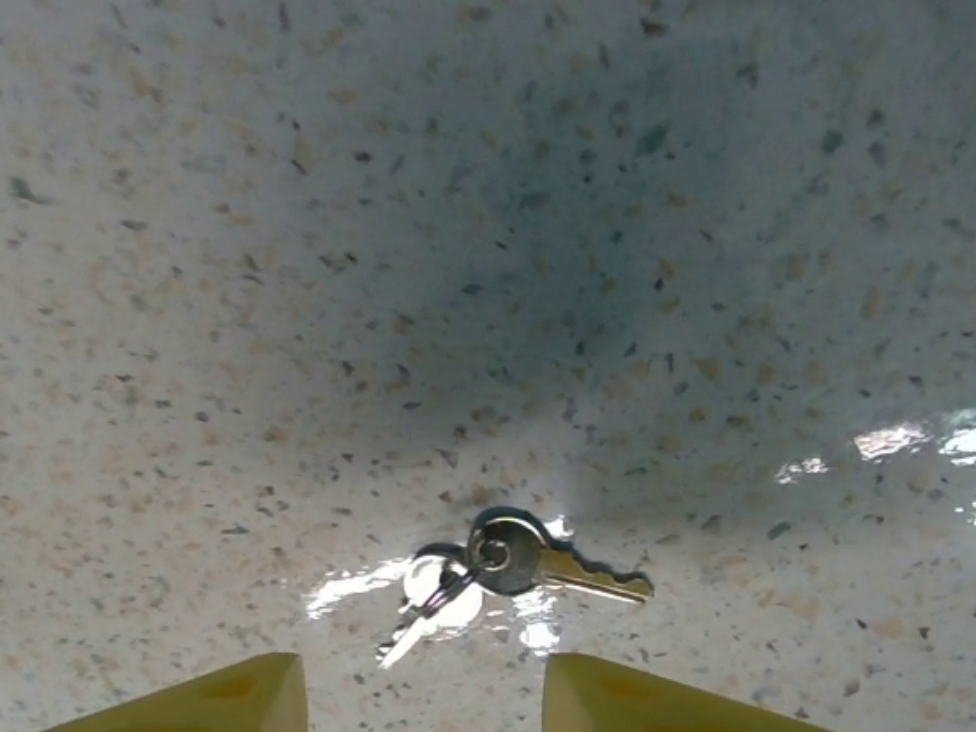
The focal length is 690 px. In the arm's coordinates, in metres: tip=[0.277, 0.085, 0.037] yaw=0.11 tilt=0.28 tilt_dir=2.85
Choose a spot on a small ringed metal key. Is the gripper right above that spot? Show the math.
Small ringed metal key: pixel (553, 568)
Where the gripper would land: (465, 574)
Error right in the picture ≈ 0.014 m
Error up in the picture ≈ 0.002 m
Picture right, in the arm's axes = (cos(yaw), sin(yaw)) = (cos(0.11), sin(0.11)) = (0.994, 0.110)
Picture up, in the arm's axes = (-sin(yaw), cos(yaw)) = (-0.110, 0.994)
Move = error right · picture right + error up · picture up = 0.014 · (0.994, 0.110) + 0.002 · (-0.110, 0.994) = (0.014, 0.004) m
Goal = tip + move = (0.277, 0.085) + (0.014, 0.004) = (0.291, 0.089) m
Distance to move = √(0.014² + 0.004²) = 0.015 m
Lined up (within 0.02 m)? 0.015 < 0.02, so yes
